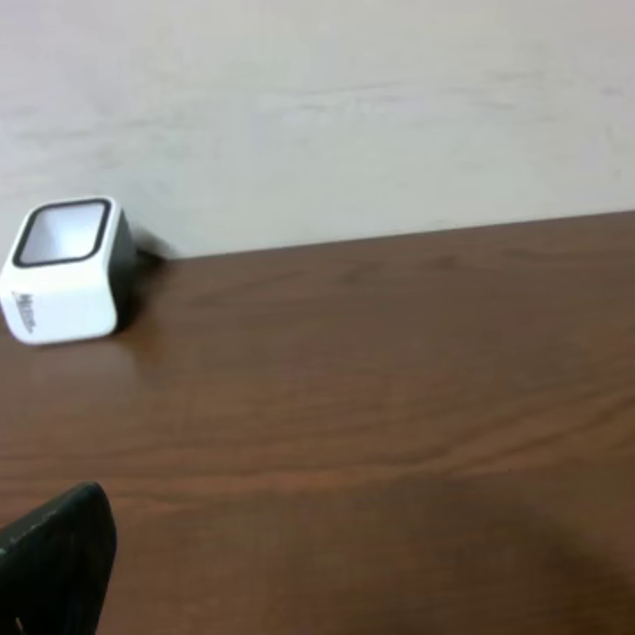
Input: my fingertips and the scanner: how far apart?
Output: 44.3 cm
